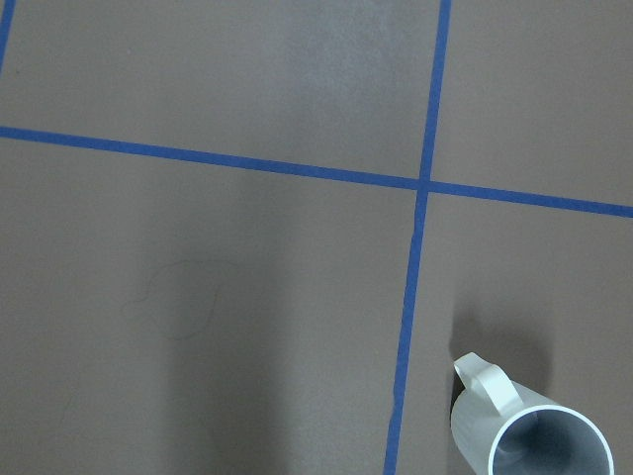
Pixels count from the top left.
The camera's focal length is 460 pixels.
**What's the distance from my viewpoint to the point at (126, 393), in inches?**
15.5

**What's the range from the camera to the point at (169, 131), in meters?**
0.410

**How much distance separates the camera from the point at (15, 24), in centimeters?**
41.8

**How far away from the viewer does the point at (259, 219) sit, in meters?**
0.404

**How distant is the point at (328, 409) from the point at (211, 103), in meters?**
0.289

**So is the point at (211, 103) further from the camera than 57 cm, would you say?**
no

